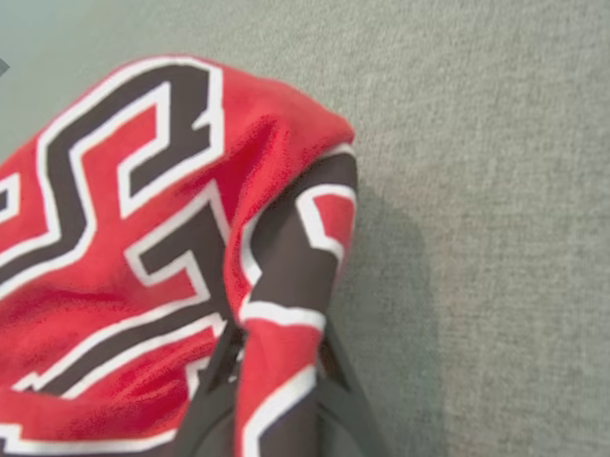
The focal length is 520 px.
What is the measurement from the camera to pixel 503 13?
159 mm

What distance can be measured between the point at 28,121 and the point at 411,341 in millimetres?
377

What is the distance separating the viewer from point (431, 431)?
109 millimetres

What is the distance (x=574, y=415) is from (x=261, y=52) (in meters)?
0.184

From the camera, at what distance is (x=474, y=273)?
0.121m

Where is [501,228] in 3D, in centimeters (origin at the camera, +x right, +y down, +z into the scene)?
(4.5, 0.0, 12.3)

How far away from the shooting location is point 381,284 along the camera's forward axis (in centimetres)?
13.3

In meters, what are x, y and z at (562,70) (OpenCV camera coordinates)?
(0.064, -0.039, 0.137)

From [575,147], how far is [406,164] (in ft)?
0.134

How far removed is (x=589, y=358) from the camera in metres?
0.100

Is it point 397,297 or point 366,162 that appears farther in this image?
point 366,162

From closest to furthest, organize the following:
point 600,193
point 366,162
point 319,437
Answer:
point 319,437, point 600,193, point 366,162

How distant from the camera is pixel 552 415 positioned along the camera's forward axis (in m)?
0.099

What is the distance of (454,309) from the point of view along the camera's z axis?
11.9 cm

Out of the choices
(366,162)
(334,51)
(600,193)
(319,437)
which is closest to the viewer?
(319,437)

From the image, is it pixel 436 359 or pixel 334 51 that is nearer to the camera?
pixel 436 359

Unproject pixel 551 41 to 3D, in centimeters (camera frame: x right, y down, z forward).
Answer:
(6.4, -4.8, 14.4)

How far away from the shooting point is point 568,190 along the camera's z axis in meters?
0.119

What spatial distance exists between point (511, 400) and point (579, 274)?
0.029m

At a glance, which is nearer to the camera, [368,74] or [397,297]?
[397,297]

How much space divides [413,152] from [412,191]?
13 mm

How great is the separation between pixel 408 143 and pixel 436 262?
40mm

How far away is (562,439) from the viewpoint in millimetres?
96
